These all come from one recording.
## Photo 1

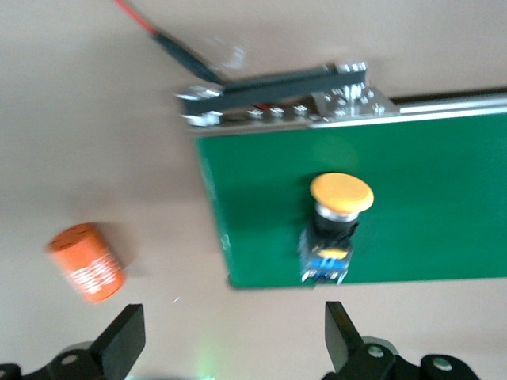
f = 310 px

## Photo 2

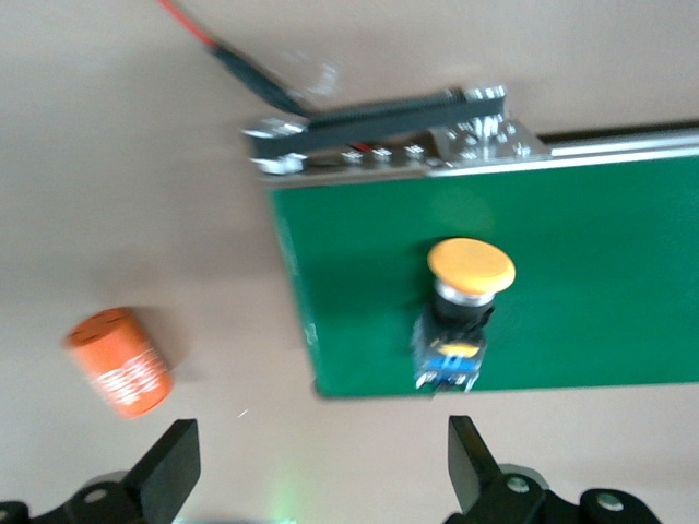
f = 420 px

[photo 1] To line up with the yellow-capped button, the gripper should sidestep right.
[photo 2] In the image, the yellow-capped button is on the right.
